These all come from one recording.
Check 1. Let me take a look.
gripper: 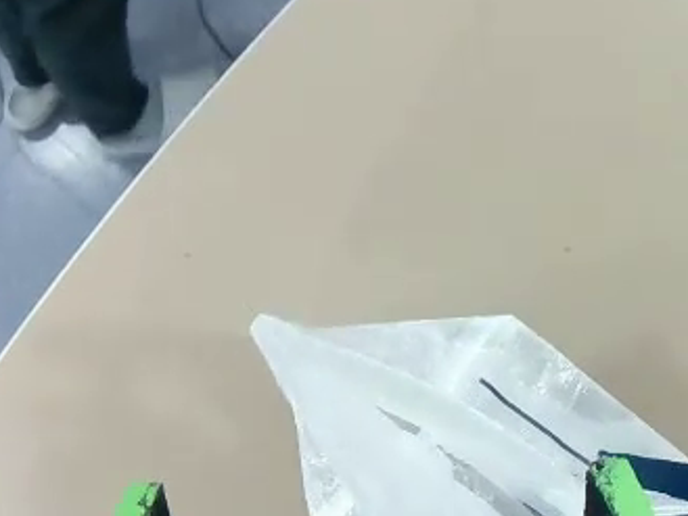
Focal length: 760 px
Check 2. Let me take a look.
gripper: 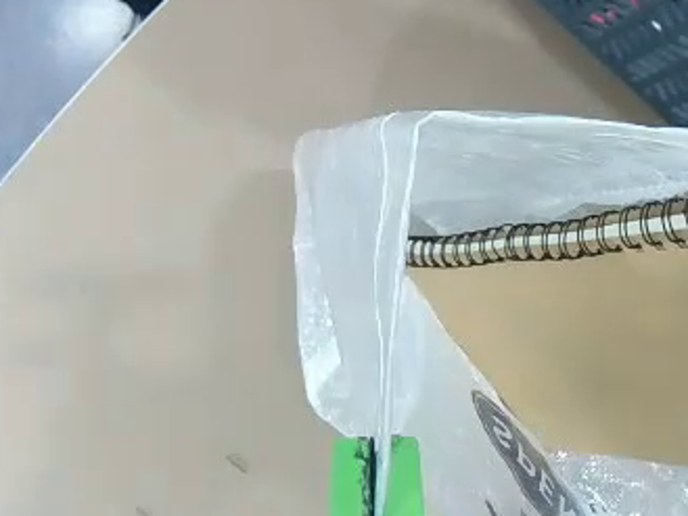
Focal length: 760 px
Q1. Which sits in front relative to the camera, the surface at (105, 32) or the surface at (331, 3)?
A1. the surface at (331, 3)

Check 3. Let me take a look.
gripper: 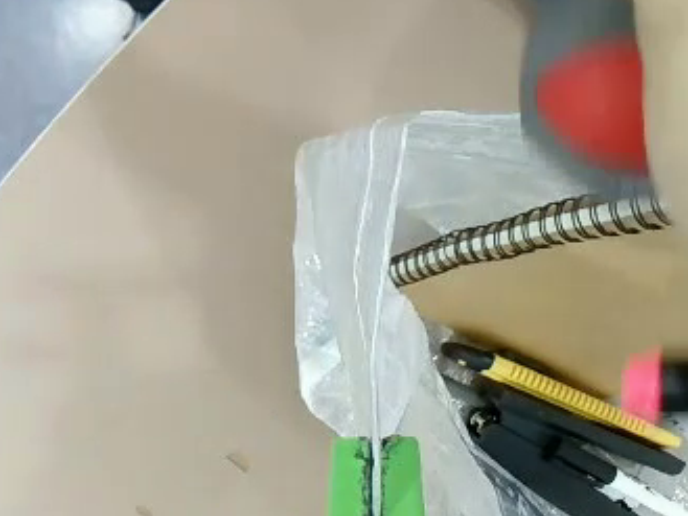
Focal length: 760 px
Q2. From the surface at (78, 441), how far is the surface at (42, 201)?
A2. 12.7 cm

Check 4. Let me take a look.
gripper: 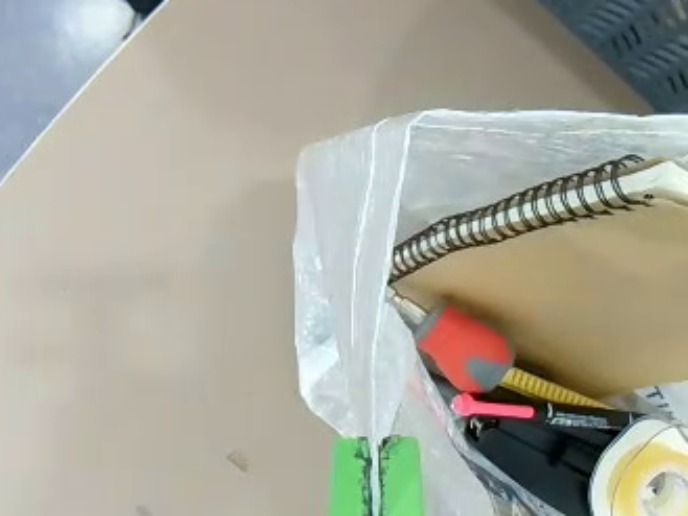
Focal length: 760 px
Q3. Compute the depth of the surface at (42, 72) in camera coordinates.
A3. 125.3 cm

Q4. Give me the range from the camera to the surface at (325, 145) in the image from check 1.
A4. 40.0 cm

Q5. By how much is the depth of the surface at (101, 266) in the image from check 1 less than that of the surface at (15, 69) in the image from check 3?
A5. 86.7 cm

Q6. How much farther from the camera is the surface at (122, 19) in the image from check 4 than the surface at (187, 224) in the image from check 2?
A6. 87.8 cm

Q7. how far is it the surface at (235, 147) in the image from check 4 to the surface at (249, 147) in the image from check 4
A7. 0.8 cm

